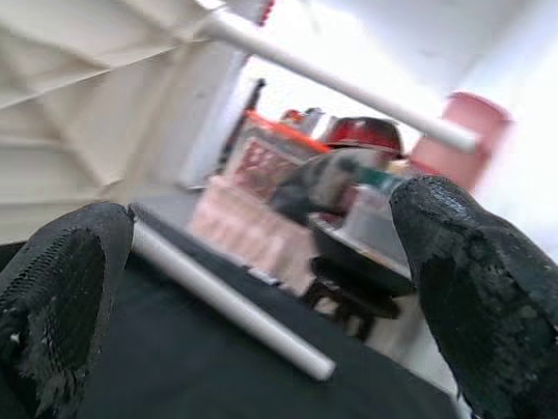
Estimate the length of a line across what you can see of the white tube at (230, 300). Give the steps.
Real size ≈ 3.6 cm
Opposite edges: (222, 313), (237, 292)
Size in the image = √((237 - 222)² + (313 - 292)²) = 26 px
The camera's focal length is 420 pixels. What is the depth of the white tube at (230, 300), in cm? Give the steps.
Depth = focal length · real size / size in the image = 420 · 3.6 / 26 = 58.2 cm
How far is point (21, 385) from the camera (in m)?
0.061
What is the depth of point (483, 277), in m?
0.067
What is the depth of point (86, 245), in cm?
7.4
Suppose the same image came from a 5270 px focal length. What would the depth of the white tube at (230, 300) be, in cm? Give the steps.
Depth = focal length · real size / size in the image = 5270 · 3.6 / 26 = 729.7 cm
